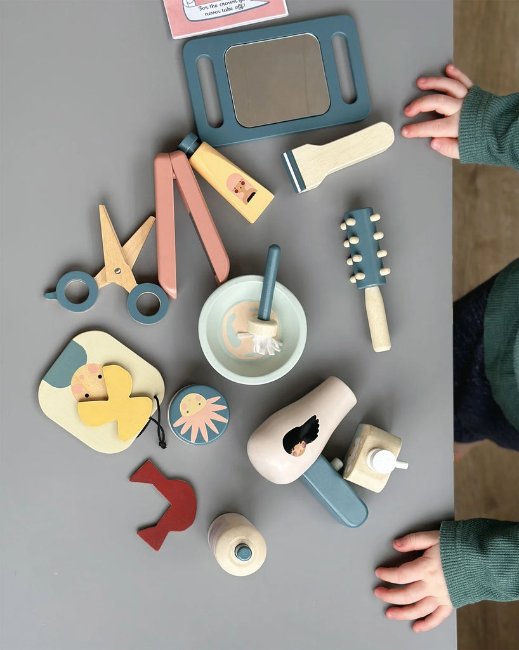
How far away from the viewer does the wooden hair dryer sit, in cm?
84.8 centimeters.
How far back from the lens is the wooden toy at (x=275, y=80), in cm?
88.8 centimeters.
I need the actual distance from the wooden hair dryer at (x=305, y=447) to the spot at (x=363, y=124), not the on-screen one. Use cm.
33.2 centimeters.
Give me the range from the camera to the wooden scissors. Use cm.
87.5 centimeters.
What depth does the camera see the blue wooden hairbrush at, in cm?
87.8 centimeters.
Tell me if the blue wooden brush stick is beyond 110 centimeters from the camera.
Nope.
